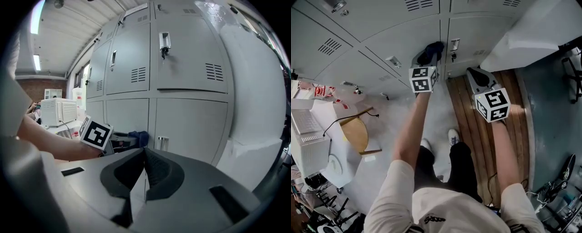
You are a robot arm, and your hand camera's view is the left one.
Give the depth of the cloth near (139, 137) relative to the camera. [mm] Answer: ~255 mm
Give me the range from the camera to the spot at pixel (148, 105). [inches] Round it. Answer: ~10 in
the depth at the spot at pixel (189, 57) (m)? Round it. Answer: ~0.17 m
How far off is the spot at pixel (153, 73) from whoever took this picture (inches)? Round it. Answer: ~10 in
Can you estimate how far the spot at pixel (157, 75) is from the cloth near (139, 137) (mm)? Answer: ~240 mm
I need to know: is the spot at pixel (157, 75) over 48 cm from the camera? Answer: no
